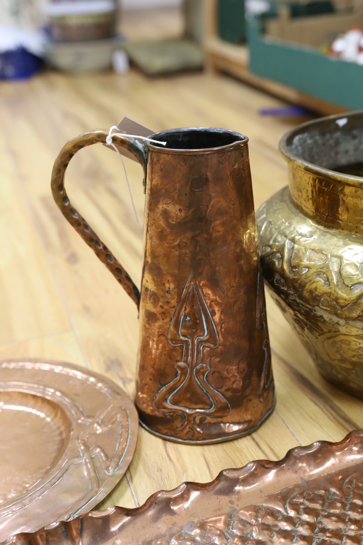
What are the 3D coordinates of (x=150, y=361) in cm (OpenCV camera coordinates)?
(-3, 9, 57)

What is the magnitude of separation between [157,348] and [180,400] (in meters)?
0.06

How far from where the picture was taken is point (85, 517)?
457mm

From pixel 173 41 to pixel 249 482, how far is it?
262cm

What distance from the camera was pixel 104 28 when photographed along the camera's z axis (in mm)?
2641

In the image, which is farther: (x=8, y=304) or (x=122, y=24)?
(x=122, y=24)

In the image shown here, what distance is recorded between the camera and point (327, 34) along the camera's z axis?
1.55 metres

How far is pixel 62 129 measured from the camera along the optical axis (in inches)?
71.2

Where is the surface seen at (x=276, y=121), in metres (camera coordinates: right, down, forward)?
(0.29, -0.46, 1.74)

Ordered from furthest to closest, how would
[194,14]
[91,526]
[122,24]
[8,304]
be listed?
1. [122,24]
2. [194,14]
3. [8,304]
4. [91,526]

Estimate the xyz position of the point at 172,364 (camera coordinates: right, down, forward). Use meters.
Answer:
(-0.01, 0.09, 0.55)

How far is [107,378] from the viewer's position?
654 millimetres

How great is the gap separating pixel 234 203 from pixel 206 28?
204cm

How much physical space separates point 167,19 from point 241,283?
4.21 m

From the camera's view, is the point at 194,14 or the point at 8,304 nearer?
the point at 8,304

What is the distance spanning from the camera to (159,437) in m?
0.60

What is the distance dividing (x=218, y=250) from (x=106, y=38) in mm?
2468

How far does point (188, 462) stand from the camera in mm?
572

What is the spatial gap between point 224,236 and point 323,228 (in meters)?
0.10

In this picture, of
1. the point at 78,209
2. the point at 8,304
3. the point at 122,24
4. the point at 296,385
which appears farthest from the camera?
the point at 122,24

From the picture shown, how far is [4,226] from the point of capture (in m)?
1.18

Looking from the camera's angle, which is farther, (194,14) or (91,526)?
(194,14)

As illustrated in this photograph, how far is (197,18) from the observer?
2648 mm
